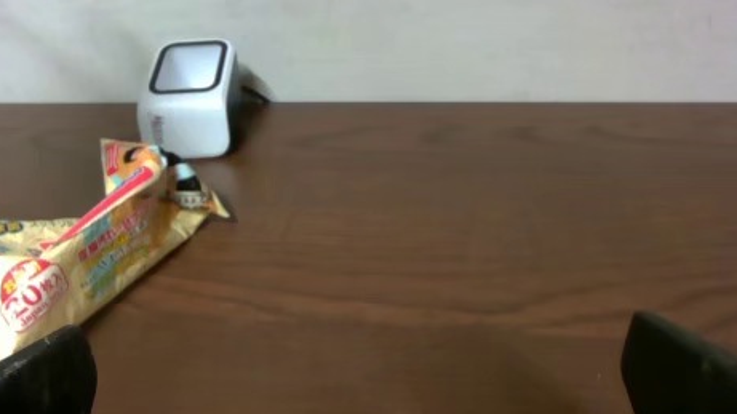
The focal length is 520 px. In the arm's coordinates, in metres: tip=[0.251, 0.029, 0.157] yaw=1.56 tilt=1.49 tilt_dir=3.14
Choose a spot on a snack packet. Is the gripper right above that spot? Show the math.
Snack packet: pixel (27, 275)
Where the gripper would land: below the picture
Offset right in the picture ≈ -0.193 m
Offset up in the picture ≈ 0.162 m
Picture right, in the arm's axes = (cos(yaw), sin(yaw)) = (cos(1.56), sin(1.56)) = (0.011, 1.000)
Picture up, in the arm's axes = (-sin(yaw), cos(yaw)) = (-1.000, 0.011)
Move = offset right × picture right + offset up × picture up = -0.193 × (0.011, 1.000) + 0.162 × (-1.000, 0.011) = (-0.164, -0.191) m
Target = tip + move = (0.251, 0.029) + (-0.164, -0.191) = (0.087, -0.162) m
Length of the move = √((-0.164)² + (-0.191)²) = 0.252 m
Lined up (within 0.02 m)? 0.252 ≥ 0.02, so no
